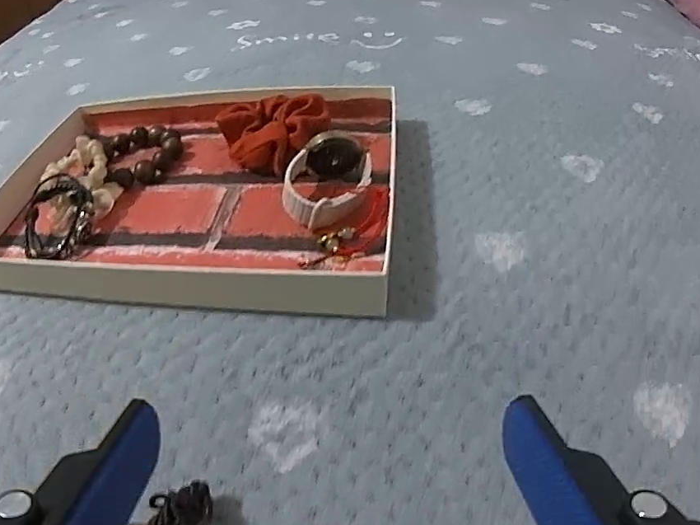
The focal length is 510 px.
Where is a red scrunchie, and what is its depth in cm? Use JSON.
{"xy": [265, 135], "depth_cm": 38.1}
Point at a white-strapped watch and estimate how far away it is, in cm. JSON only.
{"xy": [319, 213], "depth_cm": 32.8}
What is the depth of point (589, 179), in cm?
36.8
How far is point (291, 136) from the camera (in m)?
0.38
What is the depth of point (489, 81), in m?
0.52
